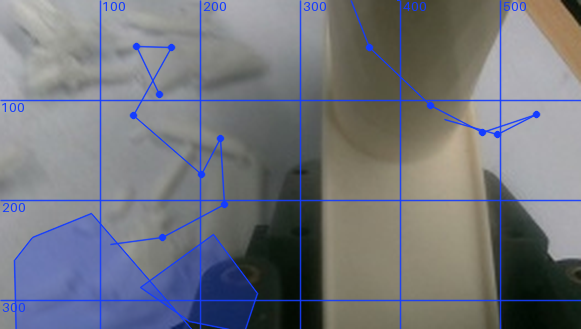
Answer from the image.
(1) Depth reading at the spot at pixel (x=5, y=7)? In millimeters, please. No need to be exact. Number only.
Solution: 139
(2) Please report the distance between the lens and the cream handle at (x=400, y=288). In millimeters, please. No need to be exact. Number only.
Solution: 74
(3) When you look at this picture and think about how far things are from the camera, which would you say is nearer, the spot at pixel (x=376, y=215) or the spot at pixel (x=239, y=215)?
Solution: spot at pixel (x=376, y=215)
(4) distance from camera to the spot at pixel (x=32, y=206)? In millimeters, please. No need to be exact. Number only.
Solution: 121
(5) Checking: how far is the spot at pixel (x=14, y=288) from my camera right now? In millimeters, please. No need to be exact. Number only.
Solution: 113
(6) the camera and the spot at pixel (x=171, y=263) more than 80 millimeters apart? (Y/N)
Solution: Y.
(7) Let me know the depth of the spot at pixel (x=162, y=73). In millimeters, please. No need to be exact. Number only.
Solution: 150
